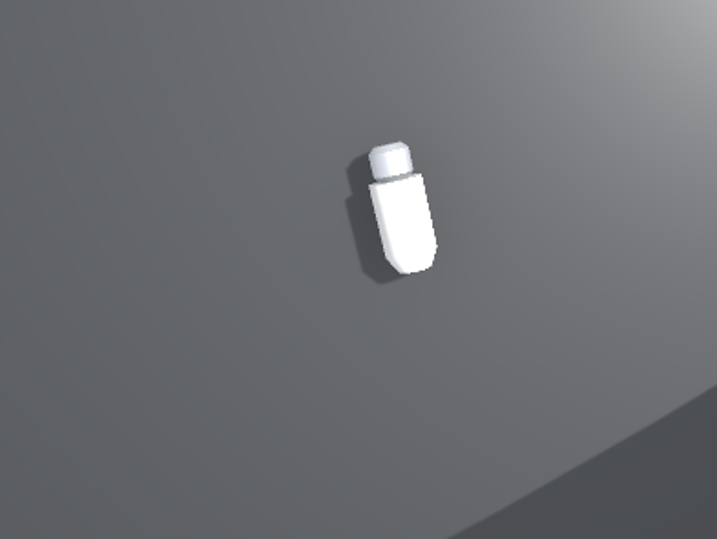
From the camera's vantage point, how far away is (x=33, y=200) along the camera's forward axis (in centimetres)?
33.1

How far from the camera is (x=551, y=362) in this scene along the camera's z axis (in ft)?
1.058

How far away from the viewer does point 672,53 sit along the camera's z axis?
0.954ft

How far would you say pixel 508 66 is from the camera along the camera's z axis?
0.980 feet

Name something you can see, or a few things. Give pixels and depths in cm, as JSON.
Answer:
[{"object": "plug", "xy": [402, 209], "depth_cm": 29.4}]

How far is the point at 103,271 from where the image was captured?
33.5cm

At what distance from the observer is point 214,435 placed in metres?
0.347

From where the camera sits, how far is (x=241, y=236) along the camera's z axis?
325 mm
